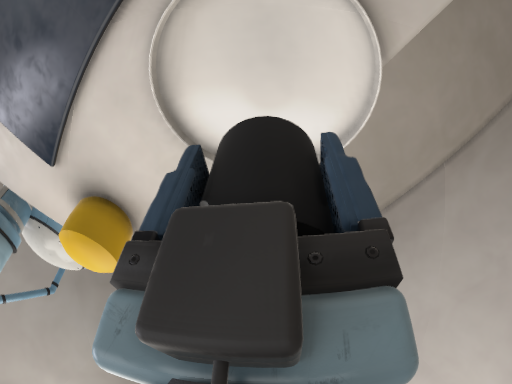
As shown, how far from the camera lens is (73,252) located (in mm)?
348

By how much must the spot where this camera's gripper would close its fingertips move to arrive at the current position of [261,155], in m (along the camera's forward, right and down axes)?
(-0.029, -0.001, 0.005)

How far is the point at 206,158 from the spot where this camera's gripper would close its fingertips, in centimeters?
16.5

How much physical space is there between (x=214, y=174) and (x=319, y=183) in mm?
60

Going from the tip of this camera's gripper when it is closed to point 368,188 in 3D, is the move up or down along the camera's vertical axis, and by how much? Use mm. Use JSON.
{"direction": "down", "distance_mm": 22}

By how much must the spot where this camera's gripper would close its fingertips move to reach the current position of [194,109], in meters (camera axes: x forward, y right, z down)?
(0.123, -0.080, -0.078)

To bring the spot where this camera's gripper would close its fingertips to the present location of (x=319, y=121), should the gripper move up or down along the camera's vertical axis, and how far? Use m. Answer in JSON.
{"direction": "up", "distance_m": 0.063}

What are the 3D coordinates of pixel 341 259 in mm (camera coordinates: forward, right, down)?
(66, 25, 20)

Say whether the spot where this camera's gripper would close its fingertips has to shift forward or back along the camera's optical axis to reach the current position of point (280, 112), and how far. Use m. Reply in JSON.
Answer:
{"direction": "forward", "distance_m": 0.122}

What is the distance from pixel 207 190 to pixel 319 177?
0.065 metres

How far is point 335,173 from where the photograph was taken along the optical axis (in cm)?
11.1

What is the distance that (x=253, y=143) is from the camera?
13.8cm

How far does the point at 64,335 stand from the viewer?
91.1 centimetres

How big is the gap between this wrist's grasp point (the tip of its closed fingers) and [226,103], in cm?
14.8

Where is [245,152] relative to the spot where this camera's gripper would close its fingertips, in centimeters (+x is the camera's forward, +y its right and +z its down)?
(-2.4, -1.0, 0.2)

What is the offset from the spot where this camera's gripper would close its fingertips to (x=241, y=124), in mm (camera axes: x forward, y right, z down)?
(8, -14, -23)

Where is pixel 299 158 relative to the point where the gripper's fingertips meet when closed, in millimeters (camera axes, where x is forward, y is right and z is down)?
(-23, 21, 5)

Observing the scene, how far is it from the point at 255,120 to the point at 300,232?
0.094 metres

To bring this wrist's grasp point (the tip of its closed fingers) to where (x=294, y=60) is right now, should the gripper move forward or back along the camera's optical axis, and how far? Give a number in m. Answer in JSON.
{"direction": "forward", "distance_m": 0.078}

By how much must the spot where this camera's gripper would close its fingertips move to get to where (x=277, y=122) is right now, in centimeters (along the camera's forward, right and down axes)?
(0.2, 1.1, -2.3)
